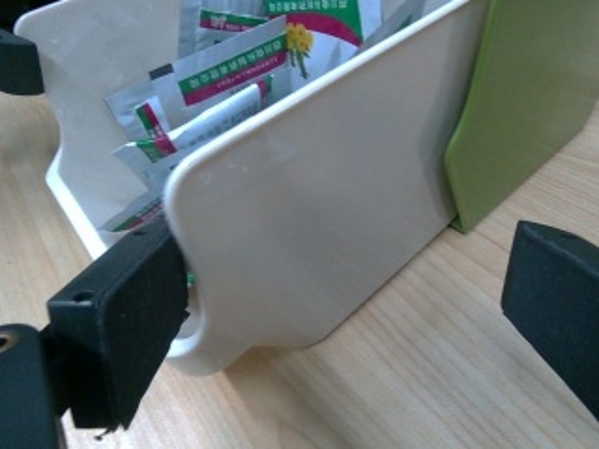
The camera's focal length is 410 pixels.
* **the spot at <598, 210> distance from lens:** 198 mm
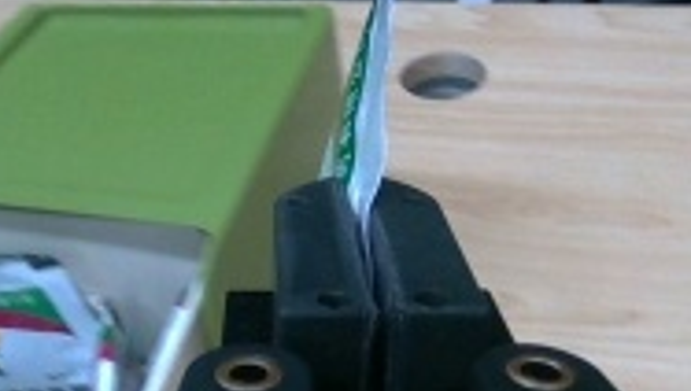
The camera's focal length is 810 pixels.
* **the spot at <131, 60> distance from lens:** 292 mm
